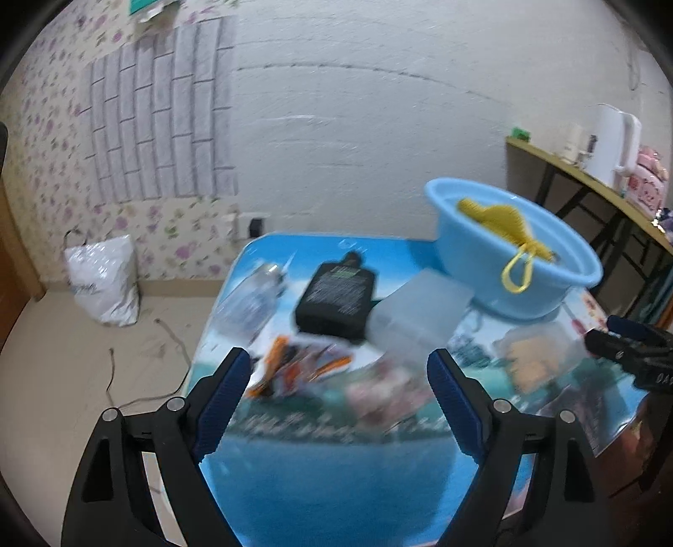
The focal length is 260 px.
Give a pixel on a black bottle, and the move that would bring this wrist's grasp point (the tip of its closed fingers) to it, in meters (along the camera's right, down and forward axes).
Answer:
(337,295), offset (-0.001, -0.023, 0.087)

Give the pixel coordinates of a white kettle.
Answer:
(614, 143)

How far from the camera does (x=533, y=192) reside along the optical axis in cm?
78.2

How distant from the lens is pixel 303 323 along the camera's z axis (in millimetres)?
204

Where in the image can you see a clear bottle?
(253, 295)

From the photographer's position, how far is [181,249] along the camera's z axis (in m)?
0.845

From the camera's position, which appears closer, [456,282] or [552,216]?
[456,282]

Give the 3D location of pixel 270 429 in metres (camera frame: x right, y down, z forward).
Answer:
(-0.046, 0.101, 0.151)

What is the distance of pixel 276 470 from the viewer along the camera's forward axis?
0.421 feet

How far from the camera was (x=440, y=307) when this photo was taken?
0.197 meters

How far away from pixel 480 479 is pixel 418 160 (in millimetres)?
827

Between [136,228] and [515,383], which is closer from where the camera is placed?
[515,383]

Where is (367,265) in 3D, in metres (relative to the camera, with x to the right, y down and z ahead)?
(0.035, -0.019, 0.309)

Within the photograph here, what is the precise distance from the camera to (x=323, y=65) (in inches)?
20.25

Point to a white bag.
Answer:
(105, 278)

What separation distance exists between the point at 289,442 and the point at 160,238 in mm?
954

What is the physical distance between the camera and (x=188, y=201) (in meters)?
0.731

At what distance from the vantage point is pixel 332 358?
0.174 meters

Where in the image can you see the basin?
(517, 286)

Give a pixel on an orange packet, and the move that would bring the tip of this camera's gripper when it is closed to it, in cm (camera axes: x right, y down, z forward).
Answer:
(303, 366), offset (-2.2, 2.0, 2.9)

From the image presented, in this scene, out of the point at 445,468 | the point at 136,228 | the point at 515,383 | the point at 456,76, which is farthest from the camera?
the point at 136,228

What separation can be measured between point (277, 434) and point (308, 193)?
0.724 m

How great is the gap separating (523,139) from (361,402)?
3.064 ft
